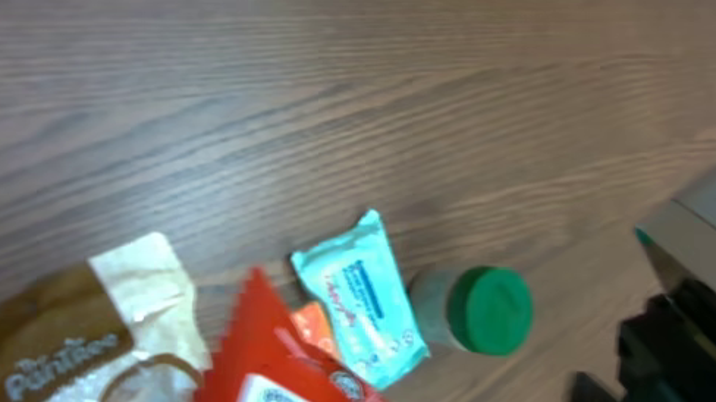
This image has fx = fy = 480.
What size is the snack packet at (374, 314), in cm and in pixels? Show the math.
Actual size ≈ 12.3 cm
Edges: (335, 238), (404, 372)
Apparent size = √((404 − 335)² + (372 − 238)²) = 151 px
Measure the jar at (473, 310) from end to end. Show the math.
Actual size ≈ 9.4 cm
Edges: (414, 310), (533, 310)
Apparent size = 533 − 414 = 119 px
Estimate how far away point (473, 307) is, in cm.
33.9
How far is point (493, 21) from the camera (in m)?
0.48
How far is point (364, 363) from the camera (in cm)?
36.4
